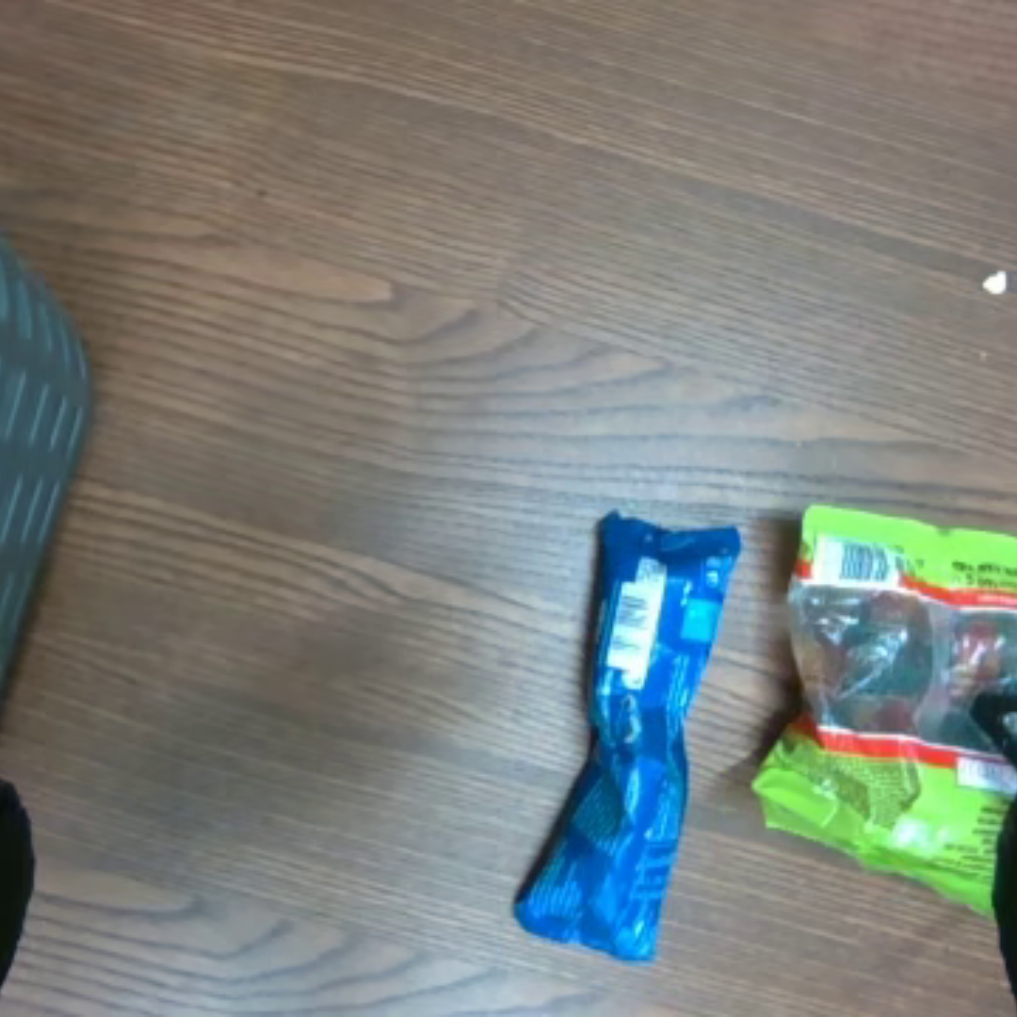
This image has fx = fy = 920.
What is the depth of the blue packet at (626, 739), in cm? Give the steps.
Actual size ≈ 17.9 cm
Edges: (583, 941), (671, 533)
Size in the image = √((671 − 583)² + (941 − 533)²) = 417 px
Depth = focal length × actual size / size in the image = 920 × 17.9 / 417 = 39.5 cm
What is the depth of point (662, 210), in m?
0.428
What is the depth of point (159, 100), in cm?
41.2
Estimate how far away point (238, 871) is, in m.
0.399
